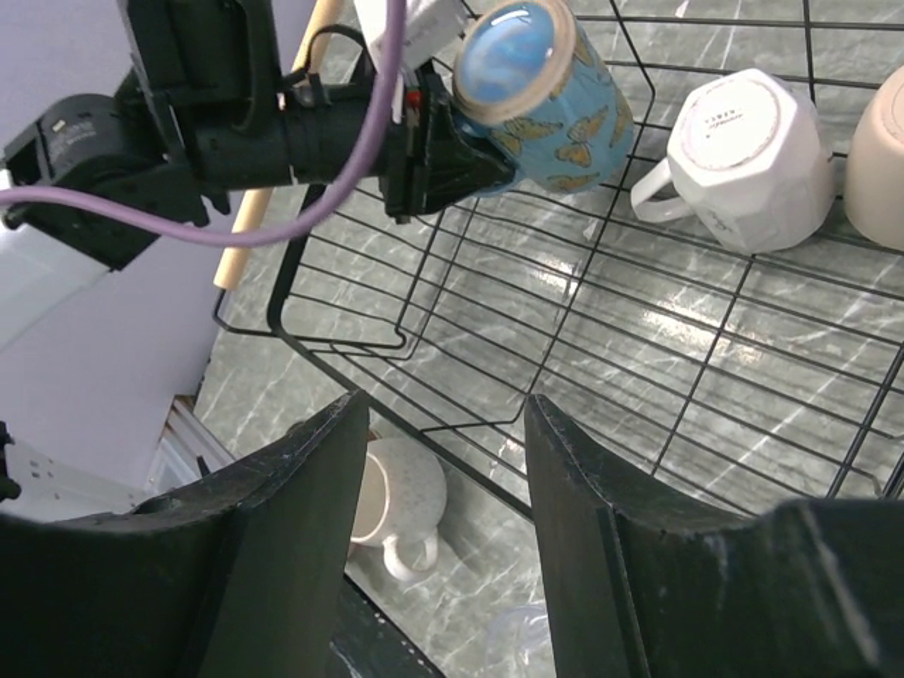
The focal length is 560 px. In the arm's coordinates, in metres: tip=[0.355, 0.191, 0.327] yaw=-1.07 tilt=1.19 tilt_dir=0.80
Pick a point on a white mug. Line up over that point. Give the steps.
White mug: pixel (749, 156)
Where the gripper would land: (721, 438)
Error right in the image ~ 0.058 m
Error up in the image ~ 0.135 m
Image right, in the arm's axes = (cos(yaw), sin(yaw)) = (cos(-1.07), sin(-1.07)) = (0.480, -0.877)
Image up, in the arm's axes = (-sin(yaw), cos(yaw)) = (0.877, 0.480)
Move = error right * image right + error up * image up = 0.058 * (0.480, -0.877) + 0.135 * (0.877, 0.480) = (0.146, 0.014) m
New position = tip + move = (0.355, 0.191) + (0.146, 0.014) = (0.501, 0.205) m
Distance to move = sqrt(0.146**2 + 0.014**2) = 0.147 m
Already lined up (within 0.02 m)? 0.147 >= 0.02, so no
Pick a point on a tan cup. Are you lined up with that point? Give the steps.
Tan cup: pixel (873, 182)
Where the gripper would land: (721, 438)
Error right in the image ~ 0.106 m
Error up in the image ~ 0.122 m
Image right, in the arm's axes = (cos(yaw), sin(yaw)) = (cos(-1.07), sin(-1.07)) = (0.480, -0.877)
Image up, in the arm's axes = (-sin(yaw), cos(yaw)) = (0.877, 0.480)
Move = error right * image right + error up * image up = 0.106 * (0.480, -0.877) + 0.122 * (0.877, 0.480) = (0.158, -0.034) m
New position = tip + move = (0.355, 0.191) + (0.158, -0.034) = (0.513, 0.157) m
Distance to move = sqrt(0.158**2 + (-0.034)**2) = 0.162 m
Lined up (within 0.02 m)? 0.162 >= 0.02, so no
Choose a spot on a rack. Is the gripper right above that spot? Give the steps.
Rack: pixel (732, 373)
Where the gripper would land: (721, 438)
Error right in the image ~ 0.012 m
Error up in the image ~ 0.045 m
Image right, in the arm's axes = (cos(yaw), sin(yaw)) = (cos(-1.07), sin(-1.07)) = (0.480, -0.877)
Image up, in the arm's axes = (-sin(yaw), cos(yaw)) = (0.877, 0.480)
Move = error right * image right + error up * image up = 0.012 * (0.480, -0.877) + 0.045 * (0.877, 0.480) = (0.045, 0.011) m
New position = tip + move = (0.355, 0.191) + (0.045, 0.011) = (0.400, 0.202) m
Distance to move = sqrt(0.045**2 + 0.011**2) = 0.046 m
Lined up (within 0.02 m)? 0.046 >= 0.02, so no
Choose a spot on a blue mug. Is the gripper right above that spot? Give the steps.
Blue mug: pixel (534, 91)
Where the gripper would land: (721, 438)
Error right in the image ~ -0.040 m
Error up in the image ~ 0.189 m
Image right, in the arm's axes = (cos(yaw), sin(yaw)) = (cos(-1.07), sin(-1.07)) = (0.480, -0.877)
Image up, in the arm's axes = (-sin(yaw), cos(yaw)) = (0.877, 0.480)
Move = error right * image right + error up * image up = -0.040 * (0.480, -0.877) + 0.189 * (0.877, 0.480) = (0.147, 0.126) m
New position = tip + move = (0.355, 0.191) + (0.147, 0.126) = (0.502, 0.317) m
Distance to move = sqrt(0.147**2 + 0.126**2) = 0.194 m
Lined up (within 0.02 m)? 0.194 >= 0.02, so no
